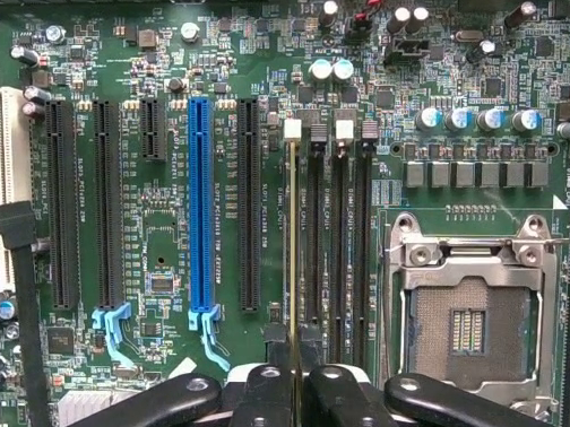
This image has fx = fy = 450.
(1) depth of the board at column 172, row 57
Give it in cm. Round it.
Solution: 19 cm
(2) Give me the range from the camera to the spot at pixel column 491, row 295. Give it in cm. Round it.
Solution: 20 cm
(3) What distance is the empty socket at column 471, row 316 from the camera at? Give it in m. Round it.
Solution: 0.20 m
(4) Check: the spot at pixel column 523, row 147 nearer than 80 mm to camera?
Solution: nope
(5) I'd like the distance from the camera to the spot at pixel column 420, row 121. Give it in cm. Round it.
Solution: 19 cm
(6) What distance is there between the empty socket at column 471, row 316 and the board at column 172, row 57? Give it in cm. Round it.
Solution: 17 cm
